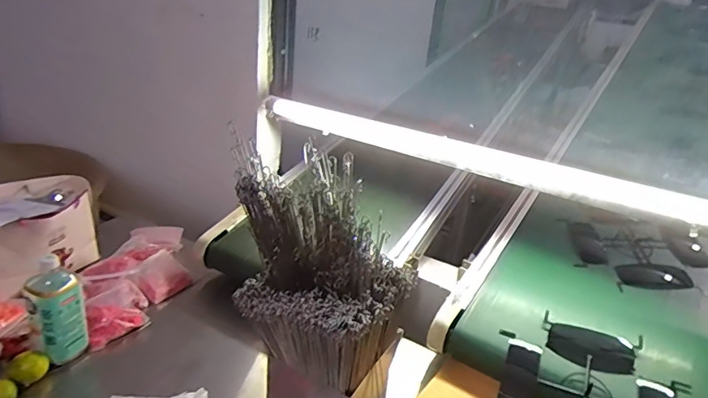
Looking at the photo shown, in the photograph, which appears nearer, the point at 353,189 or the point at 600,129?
the point at 353,189

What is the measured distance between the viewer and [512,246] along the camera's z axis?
1160 millimetres

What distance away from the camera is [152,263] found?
4.044 feet

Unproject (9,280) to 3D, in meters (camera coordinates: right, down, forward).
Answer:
(-0.767, 0.182, 1.084)

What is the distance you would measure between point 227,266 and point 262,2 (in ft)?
2.257

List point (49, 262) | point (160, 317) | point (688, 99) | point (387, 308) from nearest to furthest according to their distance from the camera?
1. point (387, 308)
2. point (49, 262)
3. point (160, 317)
4. point (688, 99)

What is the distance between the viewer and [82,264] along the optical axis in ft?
3.985

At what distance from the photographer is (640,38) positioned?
235.7cm

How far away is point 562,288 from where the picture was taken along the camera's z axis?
3.443 ft

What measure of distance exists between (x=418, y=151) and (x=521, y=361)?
0.590m

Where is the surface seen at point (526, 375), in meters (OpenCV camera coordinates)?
(0.319, 0.326, 0.896)

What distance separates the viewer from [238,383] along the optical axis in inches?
40.12

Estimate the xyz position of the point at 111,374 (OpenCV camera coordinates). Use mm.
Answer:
(-471, 341, 947)

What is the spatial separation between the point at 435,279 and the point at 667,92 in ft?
4.445

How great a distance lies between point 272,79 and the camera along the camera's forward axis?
1351 mm

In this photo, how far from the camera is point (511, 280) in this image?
3.534 ft

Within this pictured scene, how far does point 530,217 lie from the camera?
124.5cm

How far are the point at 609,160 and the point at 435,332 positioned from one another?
1.388 meters

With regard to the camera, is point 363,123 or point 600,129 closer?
point 363,123

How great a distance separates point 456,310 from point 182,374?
568 millimetres

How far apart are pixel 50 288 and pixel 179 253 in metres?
0.429

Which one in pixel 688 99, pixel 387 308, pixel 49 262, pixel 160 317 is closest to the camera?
pixel 387 308

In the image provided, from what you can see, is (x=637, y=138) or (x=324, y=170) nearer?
(x=324, y=170)
